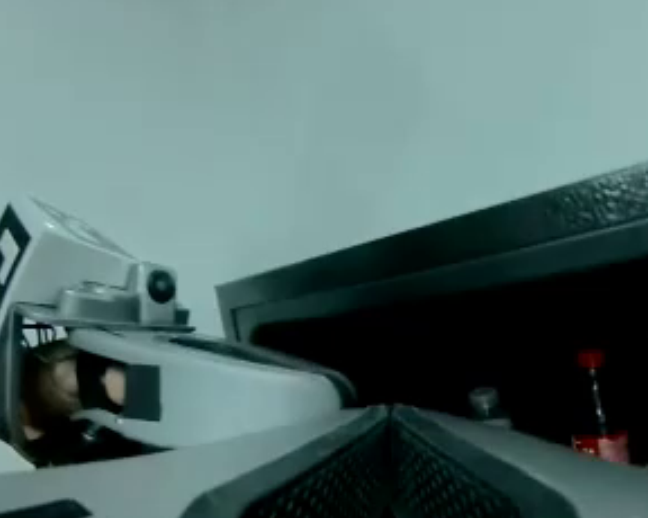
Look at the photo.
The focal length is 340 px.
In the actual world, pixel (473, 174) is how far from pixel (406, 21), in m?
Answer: Around 0.335 metres.
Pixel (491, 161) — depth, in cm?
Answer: Maybe 46.6 centimetres.
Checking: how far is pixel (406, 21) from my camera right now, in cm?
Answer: I'd say 54.1 centimetres.
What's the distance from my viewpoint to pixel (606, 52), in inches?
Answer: Approximately 13.3 inches.
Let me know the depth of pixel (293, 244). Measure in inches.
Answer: Close to 28.7 inches.
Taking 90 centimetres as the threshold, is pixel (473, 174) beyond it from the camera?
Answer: no
